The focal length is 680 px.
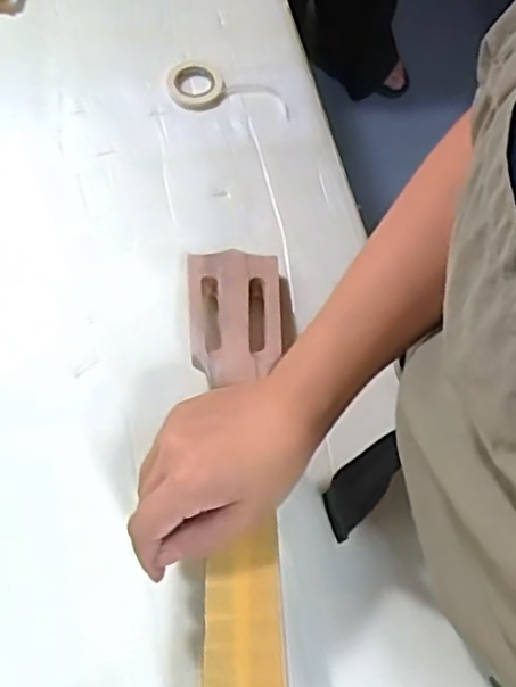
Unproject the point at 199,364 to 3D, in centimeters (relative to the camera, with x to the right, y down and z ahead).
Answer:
(-3.8, 1.3, 44.3)

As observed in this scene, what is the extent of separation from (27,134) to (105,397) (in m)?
0.24

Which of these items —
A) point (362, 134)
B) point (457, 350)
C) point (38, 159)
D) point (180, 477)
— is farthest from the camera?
point (362, 134)

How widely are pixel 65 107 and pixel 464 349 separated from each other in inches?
18.24

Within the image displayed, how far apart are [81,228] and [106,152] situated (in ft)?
0.23

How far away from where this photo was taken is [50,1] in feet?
1.97

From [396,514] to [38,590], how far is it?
0.767 feet

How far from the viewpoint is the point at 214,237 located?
52.8cm

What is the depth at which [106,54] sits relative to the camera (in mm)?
568

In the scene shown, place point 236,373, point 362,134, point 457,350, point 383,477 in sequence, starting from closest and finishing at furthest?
point 457,350 → point 383,477 → point 236,373 → point 362,134

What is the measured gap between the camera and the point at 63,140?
54.4 cm

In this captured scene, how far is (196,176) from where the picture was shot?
1.775ft

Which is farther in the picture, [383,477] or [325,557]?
[325,557]

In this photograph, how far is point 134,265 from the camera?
513mm

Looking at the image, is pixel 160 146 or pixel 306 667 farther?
pixel 160 146

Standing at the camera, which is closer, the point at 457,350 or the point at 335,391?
the point at 457,350

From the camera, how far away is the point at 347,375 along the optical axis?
14.52 inches

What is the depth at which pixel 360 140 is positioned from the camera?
57.94 inches

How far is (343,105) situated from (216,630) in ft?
4.23

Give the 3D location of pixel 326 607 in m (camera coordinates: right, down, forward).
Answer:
(0.041, 0.160, 0.430)

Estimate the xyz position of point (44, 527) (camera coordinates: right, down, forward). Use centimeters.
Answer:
(-14.1, 12.1, 45.1)

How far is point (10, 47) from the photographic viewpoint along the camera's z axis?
1.904 feet

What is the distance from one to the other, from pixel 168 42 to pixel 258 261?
0.23 metres
